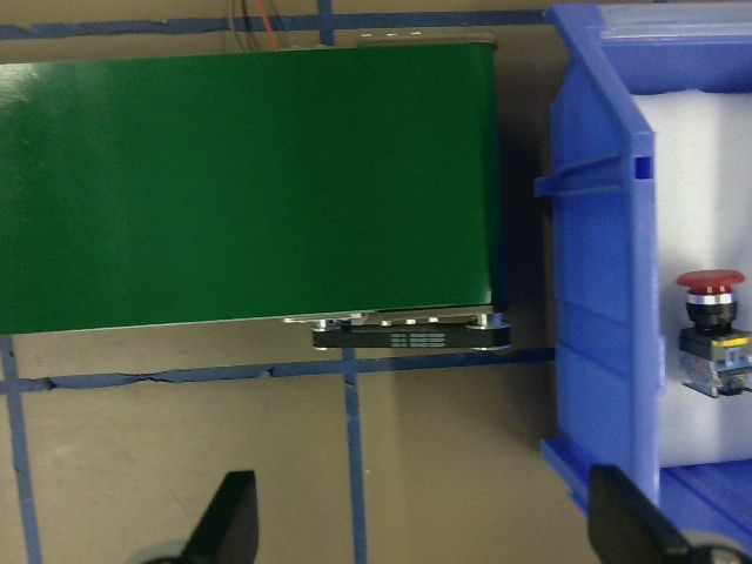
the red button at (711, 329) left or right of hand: right
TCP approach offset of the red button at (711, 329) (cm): 19.2
